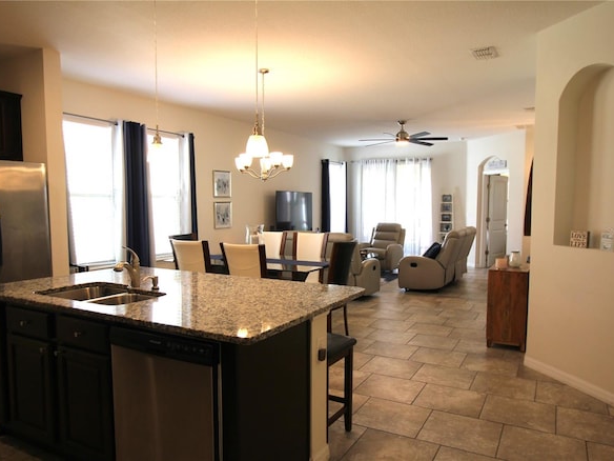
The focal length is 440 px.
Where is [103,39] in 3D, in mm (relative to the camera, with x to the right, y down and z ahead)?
(-1682, -1578, 3651)

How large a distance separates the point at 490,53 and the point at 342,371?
312cm

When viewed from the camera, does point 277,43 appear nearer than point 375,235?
Yes

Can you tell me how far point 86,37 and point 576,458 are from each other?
4.50m

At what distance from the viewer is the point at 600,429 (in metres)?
2.73

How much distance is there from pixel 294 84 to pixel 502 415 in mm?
3895

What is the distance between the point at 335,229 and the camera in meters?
10.8

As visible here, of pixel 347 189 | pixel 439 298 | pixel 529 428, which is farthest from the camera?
pixel 347 189

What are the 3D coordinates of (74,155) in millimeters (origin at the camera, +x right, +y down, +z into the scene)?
(-2604, -841, 4936)

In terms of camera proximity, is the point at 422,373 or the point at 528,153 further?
the point at 528,153

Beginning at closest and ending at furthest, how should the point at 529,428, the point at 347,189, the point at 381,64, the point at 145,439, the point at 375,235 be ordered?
the point at 145,439 → the point at 529,428 → the point at 381,64 → the point at 375,235 → the point at 347,189

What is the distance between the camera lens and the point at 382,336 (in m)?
4.63

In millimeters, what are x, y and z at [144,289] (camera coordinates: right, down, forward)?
(-999, 365, 2713)

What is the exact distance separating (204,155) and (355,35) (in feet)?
12.0

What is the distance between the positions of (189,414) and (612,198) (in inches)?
127

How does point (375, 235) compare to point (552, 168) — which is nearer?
point (552, 168)

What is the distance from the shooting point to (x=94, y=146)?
16.8 feet

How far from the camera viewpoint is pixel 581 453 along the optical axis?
97.5 inches

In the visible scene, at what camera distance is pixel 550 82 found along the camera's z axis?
11.5 ft

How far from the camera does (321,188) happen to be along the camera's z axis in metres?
10.0

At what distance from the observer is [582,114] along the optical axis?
3.51 metres

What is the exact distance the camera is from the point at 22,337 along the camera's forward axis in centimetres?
250

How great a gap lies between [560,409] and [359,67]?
3.42 meters
